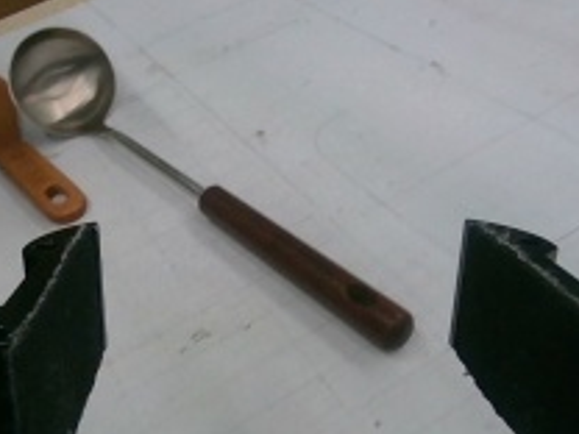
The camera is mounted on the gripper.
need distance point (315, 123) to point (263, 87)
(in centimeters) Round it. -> 6
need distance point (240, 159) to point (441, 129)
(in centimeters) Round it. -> 11
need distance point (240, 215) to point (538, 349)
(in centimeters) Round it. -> 21
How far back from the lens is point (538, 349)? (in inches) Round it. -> 4
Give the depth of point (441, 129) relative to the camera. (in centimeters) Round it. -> 34
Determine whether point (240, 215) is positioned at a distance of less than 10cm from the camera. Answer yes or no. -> no
